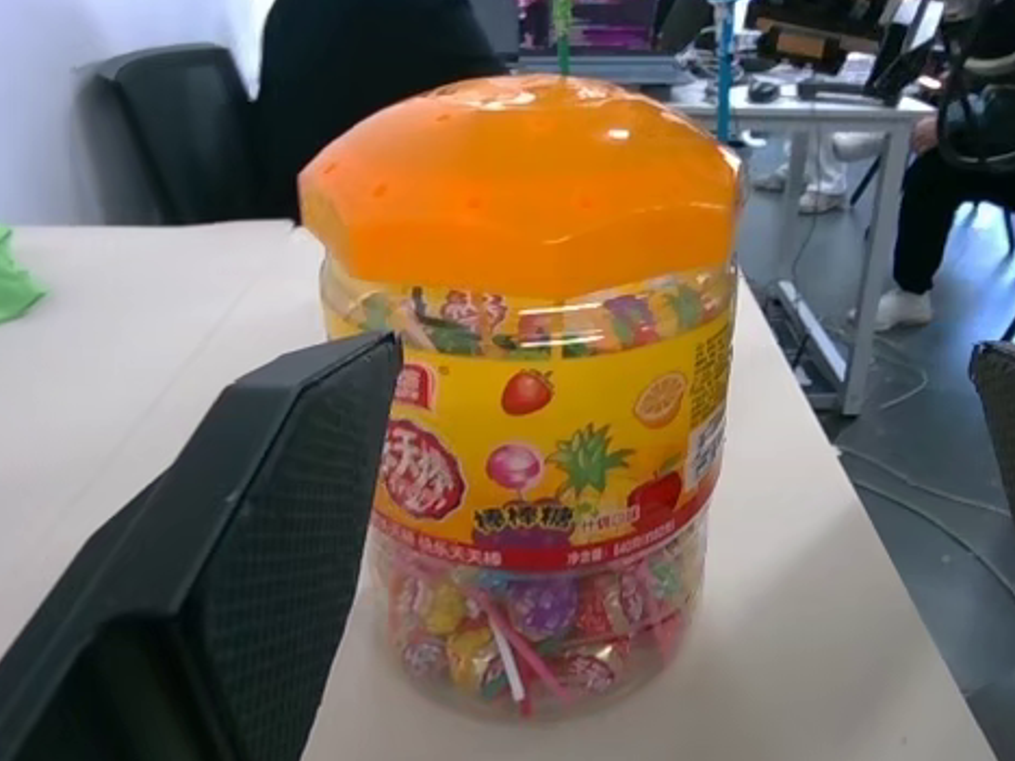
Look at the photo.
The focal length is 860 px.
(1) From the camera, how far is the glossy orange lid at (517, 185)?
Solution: approx. 8.8 inches
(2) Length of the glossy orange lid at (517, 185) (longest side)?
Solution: approx. 4.9 inches
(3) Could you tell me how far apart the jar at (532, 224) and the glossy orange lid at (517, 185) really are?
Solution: approx. 0.5 inches
